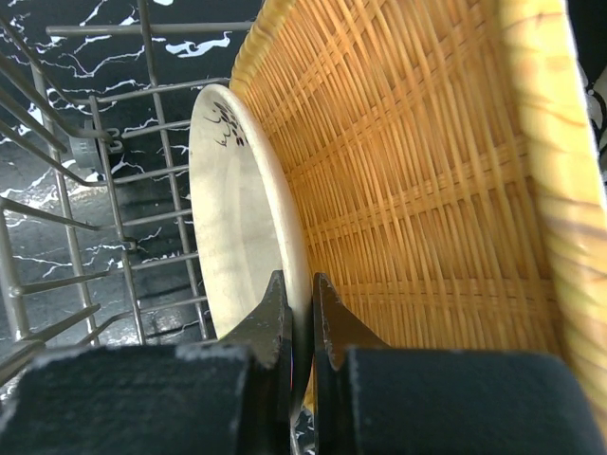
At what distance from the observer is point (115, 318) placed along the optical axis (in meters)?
0.262

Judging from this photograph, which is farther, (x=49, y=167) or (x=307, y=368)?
(x=49, y=167)

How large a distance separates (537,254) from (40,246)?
301 millimetres

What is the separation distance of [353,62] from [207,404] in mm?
128

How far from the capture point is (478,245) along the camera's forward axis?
3.97 inches

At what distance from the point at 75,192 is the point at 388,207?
240 mm

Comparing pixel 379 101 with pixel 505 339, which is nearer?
pixel 505 339

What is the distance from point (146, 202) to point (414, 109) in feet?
0.761

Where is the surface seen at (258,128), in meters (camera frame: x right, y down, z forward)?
(-0.016, -0.034, 0.121)

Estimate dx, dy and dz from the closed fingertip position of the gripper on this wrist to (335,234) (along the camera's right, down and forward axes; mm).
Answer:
(15, -18, 29)

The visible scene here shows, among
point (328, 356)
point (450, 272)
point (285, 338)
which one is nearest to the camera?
point (328, 356)

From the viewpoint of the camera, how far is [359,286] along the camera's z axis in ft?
0.548

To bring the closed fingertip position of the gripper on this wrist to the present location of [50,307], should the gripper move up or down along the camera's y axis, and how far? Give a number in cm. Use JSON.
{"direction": "down", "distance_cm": 3.5}

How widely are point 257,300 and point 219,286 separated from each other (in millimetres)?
34

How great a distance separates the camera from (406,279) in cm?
13.8

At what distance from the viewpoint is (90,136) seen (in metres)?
0.248

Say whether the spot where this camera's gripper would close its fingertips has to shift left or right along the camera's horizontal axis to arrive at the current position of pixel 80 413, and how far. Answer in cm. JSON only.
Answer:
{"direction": "left", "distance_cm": 1.7}

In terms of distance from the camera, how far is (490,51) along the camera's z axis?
0.079m

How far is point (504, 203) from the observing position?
0.087 meters

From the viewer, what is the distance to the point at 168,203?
289mm

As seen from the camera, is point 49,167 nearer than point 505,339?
No

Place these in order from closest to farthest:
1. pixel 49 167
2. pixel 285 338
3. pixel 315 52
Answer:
1. pixel 285 338
2. pixel 315 52
3. pixel 49 167

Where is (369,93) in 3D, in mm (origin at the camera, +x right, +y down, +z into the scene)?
(22, -49, 132)

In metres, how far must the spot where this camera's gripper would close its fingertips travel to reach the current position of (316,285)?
0.023

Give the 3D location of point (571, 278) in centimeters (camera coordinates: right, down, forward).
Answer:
(5.0, 0.9, 7.0)

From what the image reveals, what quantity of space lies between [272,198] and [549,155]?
0.068 meters

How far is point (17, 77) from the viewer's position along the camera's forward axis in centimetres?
16.3
